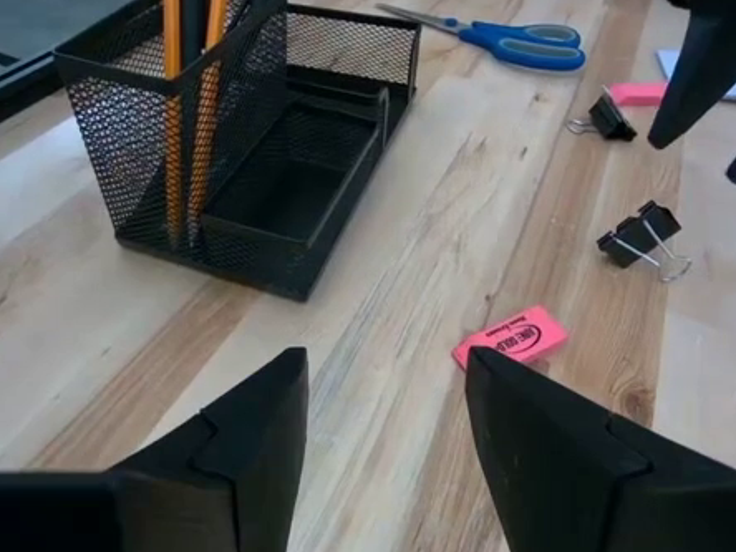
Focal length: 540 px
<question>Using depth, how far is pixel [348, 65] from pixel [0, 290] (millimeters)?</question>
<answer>~264 mm.</answer>
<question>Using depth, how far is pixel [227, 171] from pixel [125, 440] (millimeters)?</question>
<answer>~126 mm.</answer>
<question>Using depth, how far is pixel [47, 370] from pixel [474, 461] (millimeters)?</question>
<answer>~177 mm.</answer>
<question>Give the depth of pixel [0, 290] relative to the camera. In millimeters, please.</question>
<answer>~241 mm.</answer>
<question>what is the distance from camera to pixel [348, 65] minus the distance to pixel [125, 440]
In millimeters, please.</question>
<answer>~184 mm.</answer>
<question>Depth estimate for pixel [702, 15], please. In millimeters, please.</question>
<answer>~246 mm.</answer>
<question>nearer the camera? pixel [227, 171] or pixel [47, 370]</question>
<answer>Pixel [47, 370].</answer>
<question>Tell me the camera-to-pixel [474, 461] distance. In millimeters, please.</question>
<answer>~205 mm.</answer>
